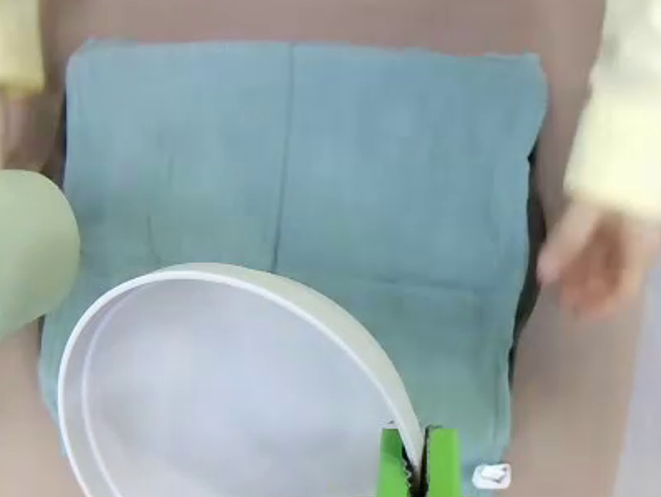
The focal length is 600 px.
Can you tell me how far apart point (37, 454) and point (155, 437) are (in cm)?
41.1

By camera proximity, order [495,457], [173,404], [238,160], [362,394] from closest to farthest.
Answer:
[362,394]
[173,404]
[495,457]
[238,160]

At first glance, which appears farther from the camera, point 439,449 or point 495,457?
point 495,457

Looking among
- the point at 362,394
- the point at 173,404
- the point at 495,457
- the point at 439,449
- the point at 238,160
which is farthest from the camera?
the point at 238,160

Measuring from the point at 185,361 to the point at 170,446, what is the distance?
3.4 centimetres

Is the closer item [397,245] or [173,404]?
[173,404]

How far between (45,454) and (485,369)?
40.8cm

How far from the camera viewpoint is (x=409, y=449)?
13.0 centimetres

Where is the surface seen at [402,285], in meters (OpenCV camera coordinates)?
(0.054, 0.027, 0.456)

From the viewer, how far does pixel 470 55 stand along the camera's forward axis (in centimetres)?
46.1

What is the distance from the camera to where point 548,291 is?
1.477ft

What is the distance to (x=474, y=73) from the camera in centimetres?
44.1

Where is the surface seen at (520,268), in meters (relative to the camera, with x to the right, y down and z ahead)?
(0.140, 0.014, 0.432)

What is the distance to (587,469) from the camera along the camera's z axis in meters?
0.440

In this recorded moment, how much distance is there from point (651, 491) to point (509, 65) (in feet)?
4.257

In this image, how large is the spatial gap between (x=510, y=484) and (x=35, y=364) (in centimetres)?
43.3

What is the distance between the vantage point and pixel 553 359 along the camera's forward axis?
0.447m

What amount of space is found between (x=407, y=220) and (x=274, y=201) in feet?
0.341

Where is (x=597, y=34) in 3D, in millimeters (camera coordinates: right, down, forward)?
(214, -183, 448)

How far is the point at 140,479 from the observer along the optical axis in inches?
7.58

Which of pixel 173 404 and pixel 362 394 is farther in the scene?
pixel 173 404

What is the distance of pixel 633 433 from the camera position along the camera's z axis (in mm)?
1289

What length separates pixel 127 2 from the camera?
1.663ft
